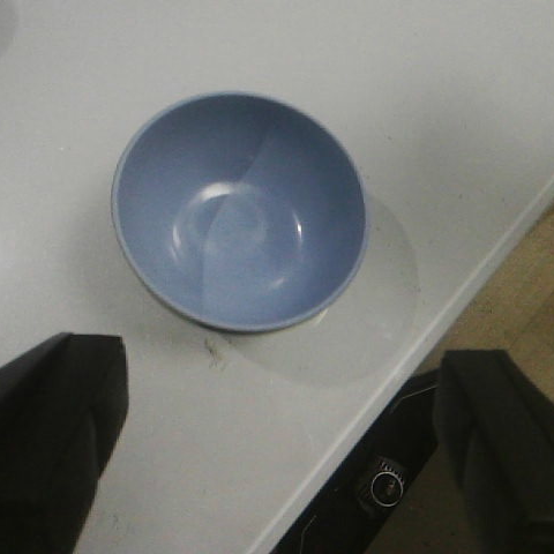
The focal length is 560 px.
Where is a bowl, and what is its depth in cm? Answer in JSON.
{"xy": [239, 212], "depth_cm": 35.3}
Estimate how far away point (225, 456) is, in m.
0.328
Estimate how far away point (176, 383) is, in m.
0.338
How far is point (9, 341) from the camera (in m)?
0.337
